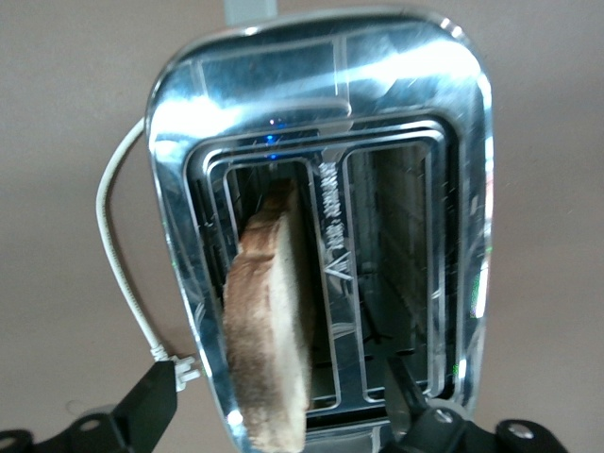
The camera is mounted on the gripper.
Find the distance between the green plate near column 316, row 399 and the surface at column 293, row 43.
This image doesn't seem to have a green plate in it.
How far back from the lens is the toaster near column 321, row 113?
5.7 inches
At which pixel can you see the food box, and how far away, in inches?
I don't see any food box in this image.
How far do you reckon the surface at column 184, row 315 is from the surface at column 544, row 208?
15.1 inches
